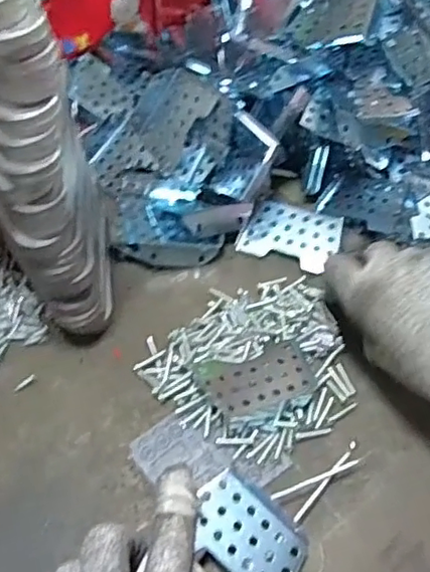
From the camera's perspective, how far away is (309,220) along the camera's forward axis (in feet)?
1.454

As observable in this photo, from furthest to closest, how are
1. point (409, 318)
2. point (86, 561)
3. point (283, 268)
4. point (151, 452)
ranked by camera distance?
1. point (283, 268)
2. point (151, 452)
3. point (409, 318)
4. point (86, 561)

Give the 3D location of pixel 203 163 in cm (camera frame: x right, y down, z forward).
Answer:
(-0.8, -9.3, 46.3)

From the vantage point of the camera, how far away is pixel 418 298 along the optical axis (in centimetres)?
32.6

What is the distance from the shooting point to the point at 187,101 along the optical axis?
447mm

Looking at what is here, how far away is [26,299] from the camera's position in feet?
1.367

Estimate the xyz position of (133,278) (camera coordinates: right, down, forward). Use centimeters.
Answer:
(-5.7, -0.5, 43.0)

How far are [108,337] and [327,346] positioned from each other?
0.475 feet

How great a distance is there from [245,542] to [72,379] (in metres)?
0.149

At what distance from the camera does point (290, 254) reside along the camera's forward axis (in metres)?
0.437

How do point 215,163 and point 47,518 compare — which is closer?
point 47,518

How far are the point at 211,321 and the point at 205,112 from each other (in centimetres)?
15.6

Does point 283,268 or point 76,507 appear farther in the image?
point 283,268

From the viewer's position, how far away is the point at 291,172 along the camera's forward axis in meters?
0.482

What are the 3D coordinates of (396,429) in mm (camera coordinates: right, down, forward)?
(111, 88, 364)

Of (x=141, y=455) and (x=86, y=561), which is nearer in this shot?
(x=86, y=561)

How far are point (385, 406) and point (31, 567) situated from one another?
0.734 ft

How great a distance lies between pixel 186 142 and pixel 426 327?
23.7 centimetres

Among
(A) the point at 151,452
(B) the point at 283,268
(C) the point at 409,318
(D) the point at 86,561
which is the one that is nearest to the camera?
(D) the point at 86,561

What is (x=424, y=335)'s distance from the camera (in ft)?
1.031

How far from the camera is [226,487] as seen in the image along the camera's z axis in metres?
0.323

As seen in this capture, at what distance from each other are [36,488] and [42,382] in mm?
67

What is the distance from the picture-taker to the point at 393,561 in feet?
1.045
